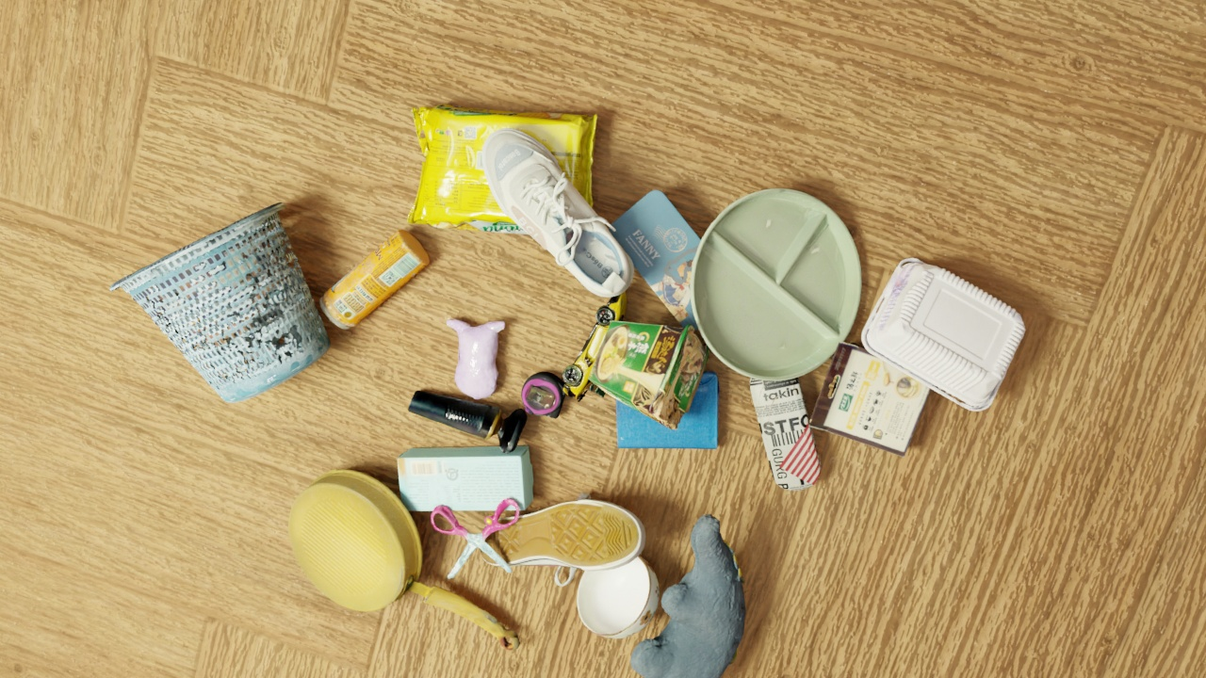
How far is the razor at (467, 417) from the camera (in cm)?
114.2
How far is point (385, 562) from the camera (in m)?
1.122
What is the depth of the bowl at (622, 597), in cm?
112.6
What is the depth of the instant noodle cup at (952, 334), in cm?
101.8
